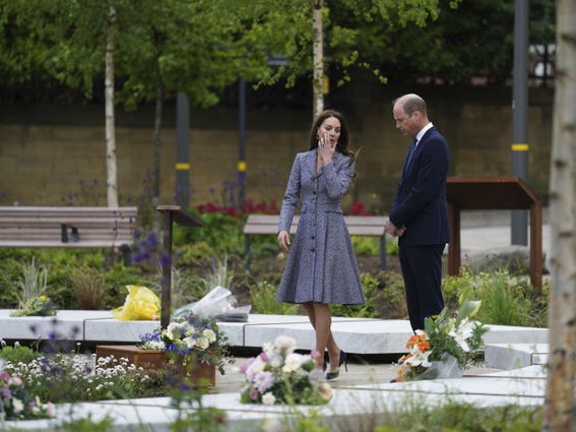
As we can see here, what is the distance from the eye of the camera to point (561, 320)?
989 centimetres

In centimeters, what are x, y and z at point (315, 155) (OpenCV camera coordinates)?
(17, -38, 1697)

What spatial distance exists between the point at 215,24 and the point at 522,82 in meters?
5.68

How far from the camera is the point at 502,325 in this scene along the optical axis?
67.1 feet

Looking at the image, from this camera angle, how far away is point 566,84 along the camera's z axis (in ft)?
31.5

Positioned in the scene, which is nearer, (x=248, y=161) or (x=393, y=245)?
(x=393, y=245)

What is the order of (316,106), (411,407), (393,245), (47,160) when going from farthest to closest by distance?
(47,160) → (393,245) → (316,106) → (411,407)

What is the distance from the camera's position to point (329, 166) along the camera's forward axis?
1661cm

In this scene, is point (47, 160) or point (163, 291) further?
point (47, 160)

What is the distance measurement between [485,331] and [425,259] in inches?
49.5

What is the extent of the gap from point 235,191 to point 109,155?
681 inches

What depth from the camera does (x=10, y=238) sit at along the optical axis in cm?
2987

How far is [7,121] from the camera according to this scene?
51308 mm

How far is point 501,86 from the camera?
57197 mm

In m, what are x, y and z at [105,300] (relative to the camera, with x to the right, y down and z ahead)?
(-1.62, 0.75, 24.35)

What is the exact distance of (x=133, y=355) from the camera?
54.6ft

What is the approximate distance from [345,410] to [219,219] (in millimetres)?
25764

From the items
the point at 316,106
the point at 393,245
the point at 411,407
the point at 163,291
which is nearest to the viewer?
the point at 411,407

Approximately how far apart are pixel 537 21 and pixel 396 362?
1324 inches

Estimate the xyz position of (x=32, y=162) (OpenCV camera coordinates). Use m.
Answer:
(-4.83, -1.02, 51.71)

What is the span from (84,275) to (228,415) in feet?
42.6

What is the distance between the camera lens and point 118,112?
5258 centimetres

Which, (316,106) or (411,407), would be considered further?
(316,106)
